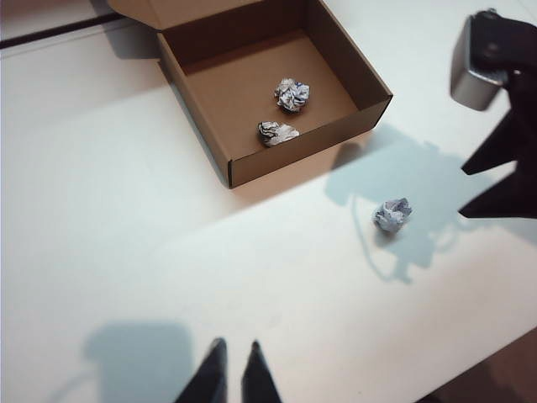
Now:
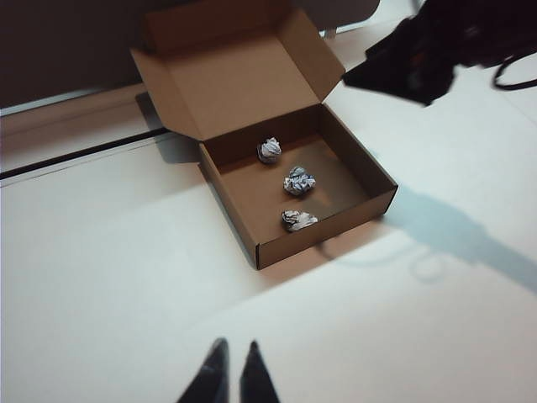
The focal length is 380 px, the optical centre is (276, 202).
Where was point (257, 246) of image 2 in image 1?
[229, 162]
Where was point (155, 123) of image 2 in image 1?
[103, 7]
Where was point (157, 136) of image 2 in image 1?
[106, 24]
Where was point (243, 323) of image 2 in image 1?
[213, 246]
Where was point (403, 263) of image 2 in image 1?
[391, 183]
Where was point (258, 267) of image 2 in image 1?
[230, 186]
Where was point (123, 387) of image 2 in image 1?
[79, 314]
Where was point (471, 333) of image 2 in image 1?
[455, 257]
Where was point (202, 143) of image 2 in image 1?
[160, 33]
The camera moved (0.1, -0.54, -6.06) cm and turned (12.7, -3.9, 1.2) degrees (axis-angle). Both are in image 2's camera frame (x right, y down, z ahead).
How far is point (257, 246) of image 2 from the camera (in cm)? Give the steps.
Same point in image 1: (229, 162)
Lens distortion: small
Corrected for the turn = (229, 162) rotated by (-12.7, 3.9, -1.2) degrees = (255, 247)
Parallax in x = 255 - 257 = -2 px, too small to triangulate
Estimated depth ≈ 44.1 cm
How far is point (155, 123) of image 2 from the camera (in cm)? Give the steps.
Same point in image 1: (103, 7)
Lens distortion: small
Corrected for the turn = (103, 7) rotated by (-12.7, 3.9, -1.2) degrees = (143, 111)
Parallax in x = 143 - 155 = -12 px
Pixels from centre = 143 - 276 = -133 px
Depth = (focal length × move right - pixels from centre × move ahead) / parallax = (380 × 0.1 - (-133) × (-6.06)) / (-12) = (38 - 805.98) / (-12) = -767.98 / (-12) = 64.0 cm
